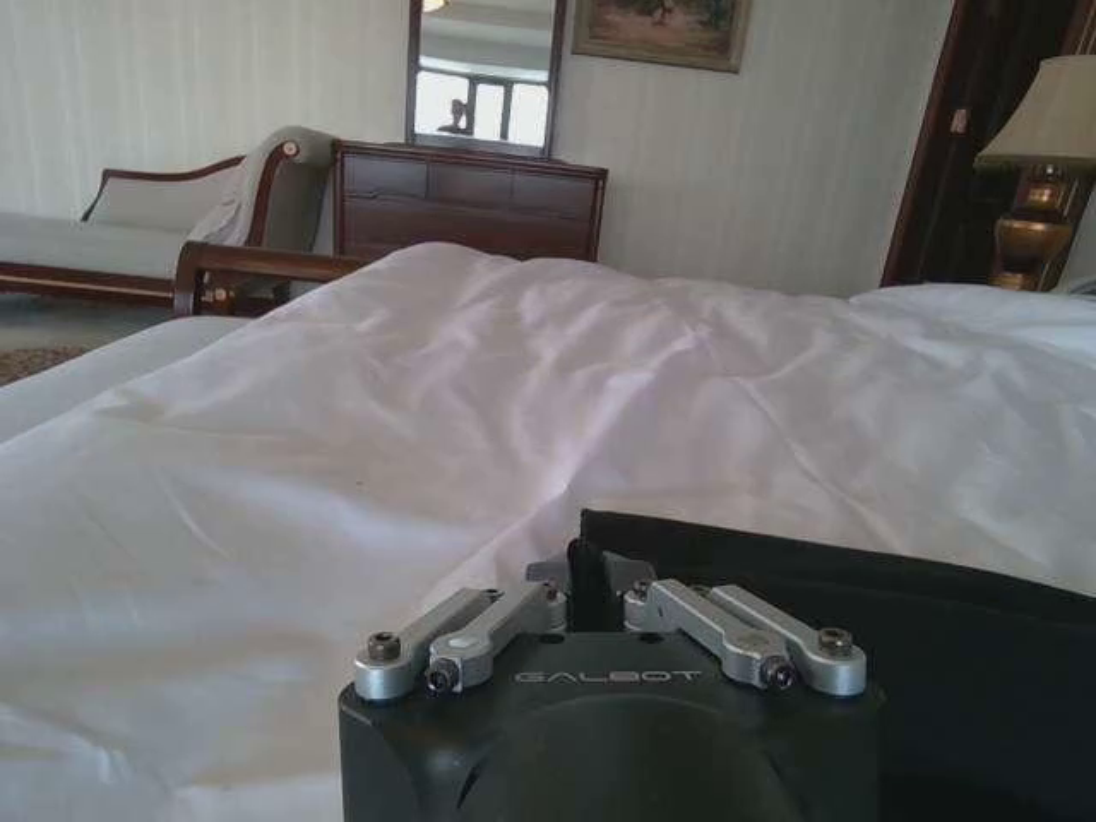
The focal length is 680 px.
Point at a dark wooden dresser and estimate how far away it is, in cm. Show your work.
Position in the image: (401, 196)
Opposite edges: (337, 200), (602, 205)
Apparent size = sqrt((602 - 337)^2 + (205 - 200)^2) = 265 px
Physical size ≈ 112.6 cm
Depth = focal length * physical size / apparent size = 680 * 112.6 / 265 = 288.9 cm
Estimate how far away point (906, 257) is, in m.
3.383
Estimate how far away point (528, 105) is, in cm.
316.5
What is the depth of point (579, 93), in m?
3.187
